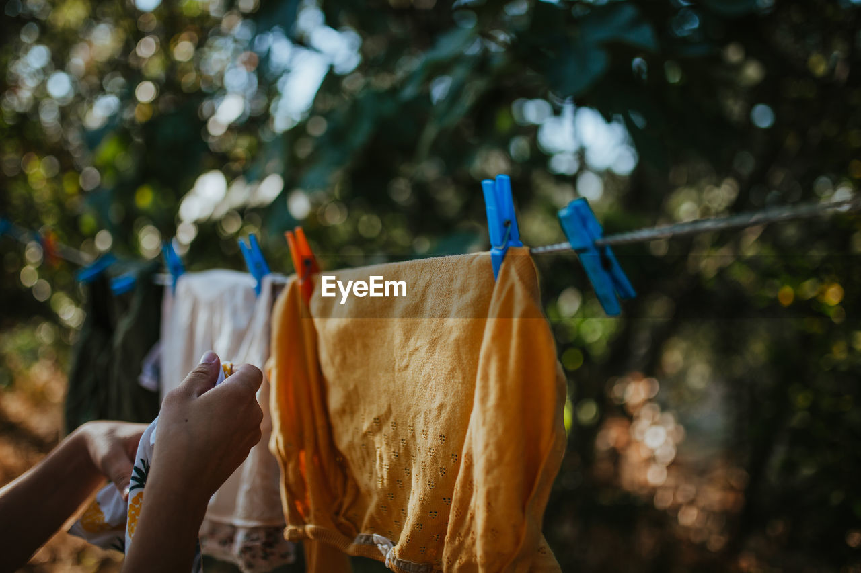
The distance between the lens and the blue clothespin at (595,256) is 41.3 cm.
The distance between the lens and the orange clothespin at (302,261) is 53.9 cm.
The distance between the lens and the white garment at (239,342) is 63.4 cm.
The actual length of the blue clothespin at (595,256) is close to 7.9 cm.
